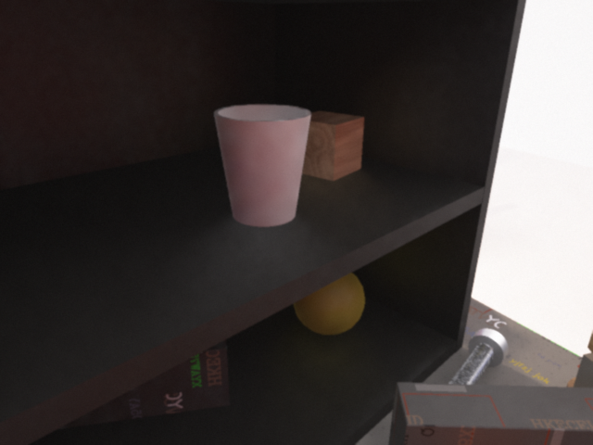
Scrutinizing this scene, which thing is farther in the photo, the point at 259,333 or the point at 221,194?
the point at 259,333

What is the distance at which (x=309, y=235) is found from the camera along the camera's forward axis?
0.350 meters

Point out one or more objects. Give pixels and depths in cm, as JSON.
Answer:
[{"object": "bolt", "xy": [482, 355], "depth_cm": 49.1}, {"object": "block", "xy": [333, 145], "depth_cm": 45.7}, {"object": "cup", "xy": [263, 159], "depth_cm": 33.5}]

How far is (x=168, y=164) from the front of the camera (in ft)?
1.688

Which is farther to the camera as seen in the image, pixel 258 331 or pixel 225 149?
pixel 258 331

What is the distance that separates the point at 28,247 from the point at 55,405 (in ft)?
0.528

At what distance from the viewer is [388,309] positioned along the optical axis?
58.8cm

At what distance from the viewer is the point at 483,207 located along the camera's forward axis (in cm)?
47.1

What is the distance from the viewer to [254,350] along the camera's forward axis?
0.510 metres

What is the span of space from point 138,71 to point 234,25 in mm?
136

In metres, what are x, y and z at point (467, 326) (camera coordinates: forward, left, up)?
(0.585, -0.212, -0.129)

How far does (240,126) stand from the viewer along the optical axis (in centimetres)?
32.5

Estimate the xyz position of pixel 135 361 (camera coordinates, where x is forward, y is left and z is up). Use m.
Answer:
(0.221, 0.075, -0.065)

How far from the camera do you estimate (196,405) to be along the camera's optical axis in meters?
0.429

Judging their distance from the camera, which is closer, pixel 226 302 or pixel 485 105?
pixel 226 302

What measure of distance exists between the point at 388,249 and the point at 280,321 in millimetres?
240

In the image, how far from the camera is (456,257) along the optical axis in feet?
1.650

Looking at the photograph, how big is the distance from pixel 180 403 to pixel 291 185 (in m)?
0.226
